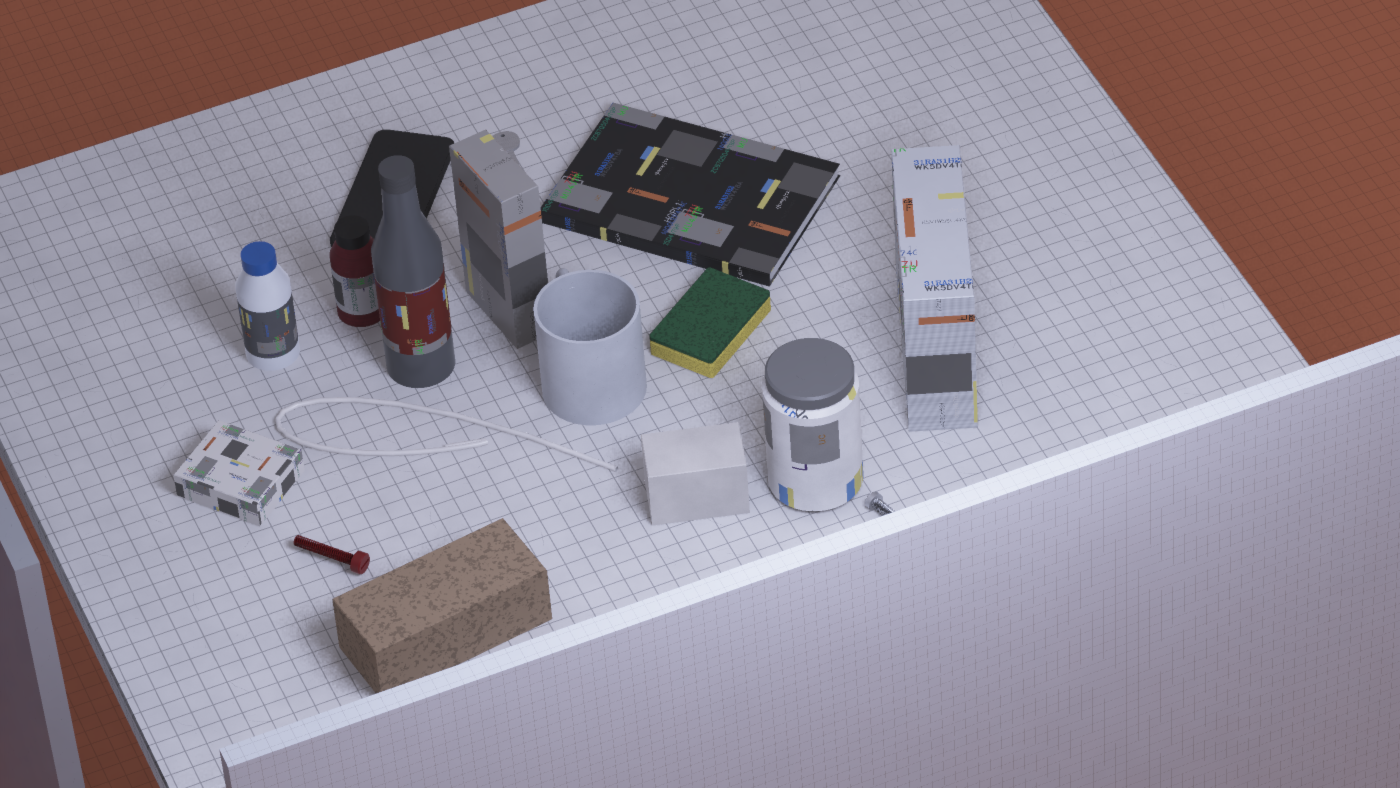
[request] Give an estimate of the distance between the bolt at (345, 557) and the sponge at (710, 322).
(1) 0.23 m (2) 0.40 m (3) 1.15 m (4) 0.67 m
[reply] (2)
[request] What's the z-distance of the sponge at (710, 322) from the camera?
(1) 7.54 m (2) 4.76 m
[reply] (2)
[request] how far apart the spot at pixel (1393, 513) and the box at (443, 607)
(1) 0.49 m (2) 0.77 m
[reply] (2)
[request] Say the depth of the spot at pixel (1125, 732).
(1) 4.44 m (2) 2.12 m (3) 1.01 m (4) 0.48 m
[reply] (1)
[request] Is it the key at (508, 142) or the spot at pixel (356, 767) that's farther from the camera?
(1) the spot at pixel (356, 767) (2) the key at (508, 142)
[reply] (2)
